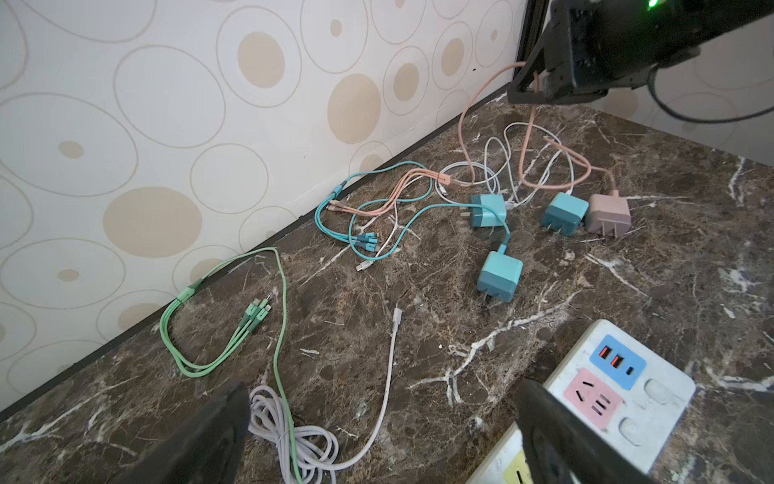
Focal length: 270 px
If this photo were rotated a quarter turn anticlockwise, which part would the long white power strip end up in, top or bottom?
Top

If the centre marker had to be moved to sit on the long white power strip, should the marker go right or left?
Right

